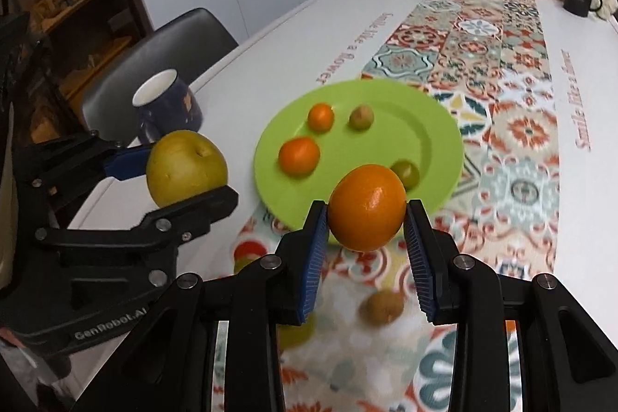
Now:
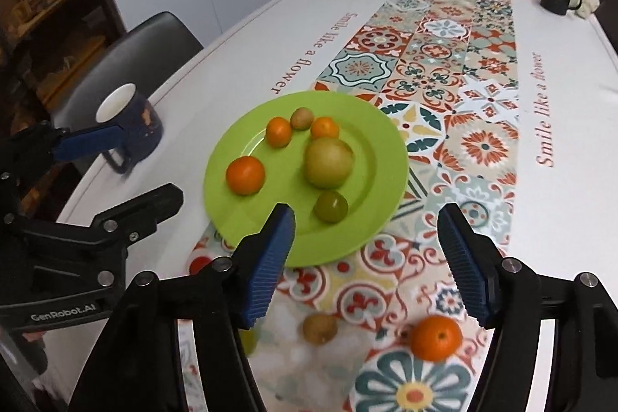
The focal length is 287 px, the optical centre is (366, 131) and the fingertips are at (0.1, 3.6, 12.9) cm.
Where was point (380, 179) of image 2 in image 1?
[436, 160]
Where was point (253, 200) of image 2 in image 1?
[307, 181]
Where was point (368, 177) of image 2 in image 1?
[423, 158]
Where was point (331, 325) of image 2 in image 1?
[399, 300]
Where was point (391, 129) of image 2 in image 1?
[443, 114]
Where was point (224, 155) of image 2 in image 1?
[273, 140]
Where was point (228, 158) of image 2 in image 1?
[279, 141]
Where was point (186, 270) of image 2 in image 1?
[231, 258]
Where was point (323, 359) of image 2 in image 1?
[385, 342]
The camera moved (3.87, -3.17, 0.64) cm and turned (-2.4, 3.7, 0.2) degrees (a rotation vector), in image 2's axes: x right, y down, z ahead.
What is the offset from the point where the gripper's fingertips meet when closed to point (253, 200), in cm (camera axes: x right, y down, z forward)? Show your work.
Same point in image 1: (307, 181)
Lens distortion: too large to triangulate
Depth ~ 27.4 cm
Right of the camera ~ -11.6 cm
Down from the camera ~ 7.1 cm
From the fingertips = (right, down, depth) - fingertips = (-11.6, 7.1, 27.4) - (0.1, 3.6, 12.9) = (-11.7, 3.5, 14.5) cm
Would the fingertips close on that exact spot? no
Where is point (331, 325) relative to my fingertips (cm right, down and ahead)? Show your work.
Same point in image 1: (399, 300)
Lens distortion: too large to triangulate
Depth ~ 18.1 cm
Right of the camera ~ -2.7 cm
Down from the camera ~ 14.8 cm
From the fingertips = (right, down, depth) - fingertips = (-2.7, 14.8, 18.1) - (0.1, 3.6, 12.9) = (-2.8, 11.2, 5.2) cm
Would the fingertips close on that exact spot? no
